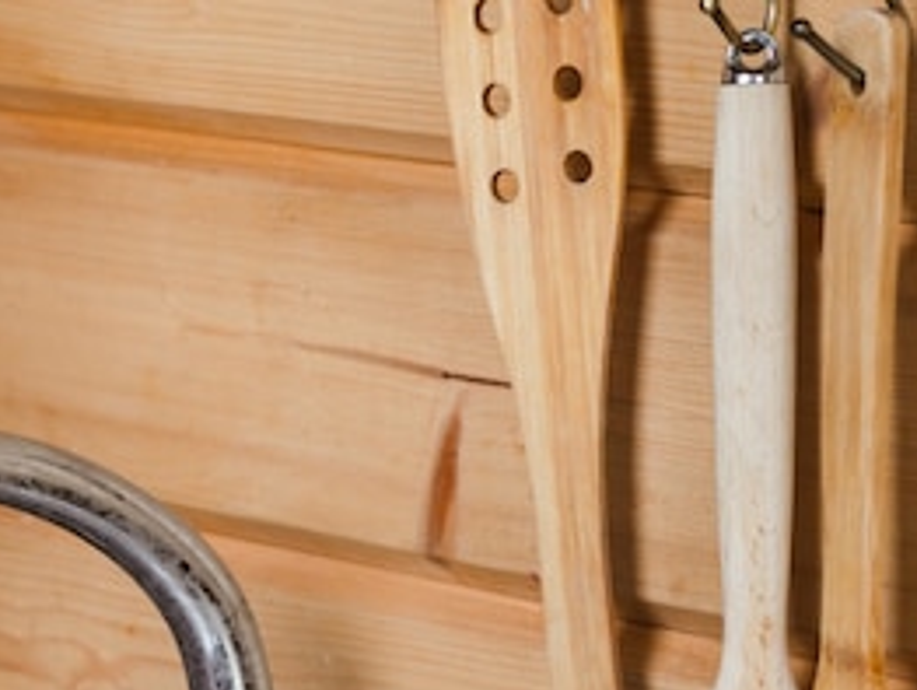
Q1. What's the range from the camera to the white utensil handle (metres)? Tell me briefly.
A1. Depth: 1.58 metres.

Q2. Are the camera and the wooden cooking utensil located at (757, 684) separated by more than 3 metres? Reply YES or NO.
A2. NO

Q3. How far away from the viewer does the curved faucet neck sit (metres)? Tell me briefly.
A3. About 1.69 metres from the camera.

Q4. Depth reading at the spot at pixel (421, 113) (metres)? Tell me briefly.
A4. 1.71 metres.

Q5. how far is the curved faucet neck located at (96, 523) from the white utensil handle located at (757, 362) in real life
Report lengths in metres. Tell me briefly.
A5. Looks like 0.22 metres.

Q6. Give me the range from the camera to the spot at pixel (512, 663). Report lengths in metres. Tell me briefly.
A6. I'd estimate 1.72 metres.

